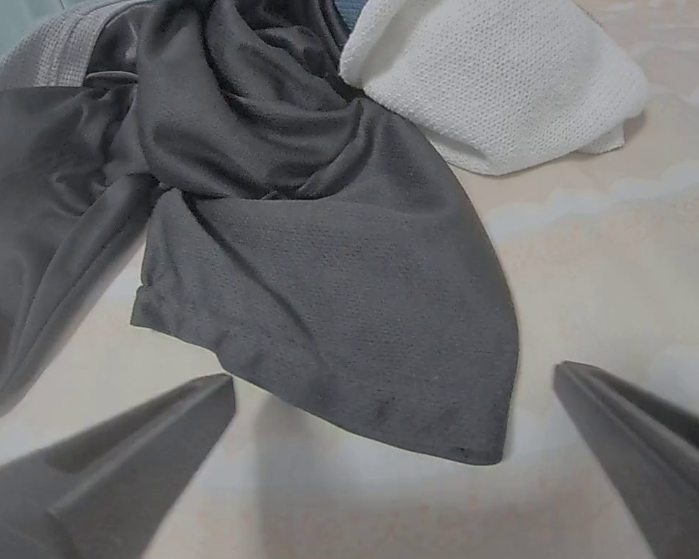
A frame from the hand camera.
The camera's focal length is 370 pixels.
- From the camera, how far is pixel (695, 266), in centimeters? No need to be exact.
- 10 centimeters.
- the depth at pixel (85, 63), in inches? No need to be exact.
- 7 inches.
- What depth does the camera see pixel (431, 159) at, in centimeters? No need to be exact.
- 14 centimeters.
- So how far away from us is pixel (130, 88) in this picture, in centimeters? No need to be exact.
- 21 centimeters.
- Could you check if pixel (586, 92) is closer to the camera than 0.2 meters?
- Yes.
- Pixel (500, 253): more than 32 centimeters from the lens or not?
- No.
